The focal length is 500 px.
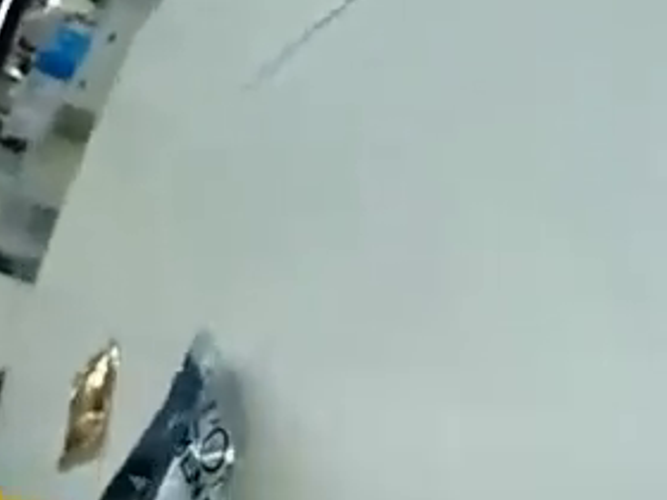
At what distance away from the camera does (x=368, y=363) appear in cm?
12.9

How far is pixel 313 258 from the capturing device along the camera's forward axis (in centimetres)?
16.7

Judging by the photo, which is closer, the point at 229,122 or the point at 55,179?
the point at 229,122

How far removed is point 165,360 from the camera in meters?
0.210

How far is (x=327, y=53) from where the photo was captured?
22.9cm

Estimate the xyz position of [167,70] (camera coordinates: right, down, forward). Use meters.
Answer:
(-0.157, -0.195, 0.488)

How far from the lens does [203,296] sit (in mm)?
210

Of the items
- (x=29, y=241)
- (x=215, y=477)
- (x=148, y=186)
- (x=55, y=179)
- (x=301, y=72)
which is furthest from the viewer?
(x=29, y=241)

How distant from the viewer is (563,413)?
8.8 centimetres

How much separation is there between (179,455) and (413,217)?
0.331 ft

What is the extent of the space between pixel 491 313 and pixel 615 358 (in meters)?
0.032

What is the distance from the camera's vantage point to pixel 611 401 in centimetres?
8.2

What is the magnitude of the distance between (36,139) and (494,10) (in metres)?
3.427

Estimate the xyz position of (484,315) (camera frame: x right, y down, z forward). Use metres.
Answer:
(0.035, 0.013, 0.112)

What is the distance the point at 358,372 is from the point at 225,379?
0.060 metres

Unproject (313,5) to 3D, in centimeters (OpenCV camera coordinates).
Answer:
(-0.2, -14.1, 26.9)

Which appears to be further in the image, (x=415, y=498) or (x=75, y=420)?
(x=75, y=420)

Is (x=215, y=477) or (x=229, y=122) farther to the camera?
(x=229, y=122)

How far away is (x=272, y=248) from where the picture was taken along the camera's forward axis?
0.614 feet

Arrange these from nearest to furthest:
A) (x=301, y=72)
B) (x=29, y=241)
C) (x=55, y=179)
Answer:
(x=301, y=72) → (x=55, y=179) → (x=29, y=241)

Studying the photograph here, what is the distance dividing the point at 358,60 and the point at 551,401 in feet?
0.520

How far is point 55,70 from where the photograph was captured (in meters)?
2.510

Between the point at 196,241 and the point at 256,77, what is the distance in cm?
10.8
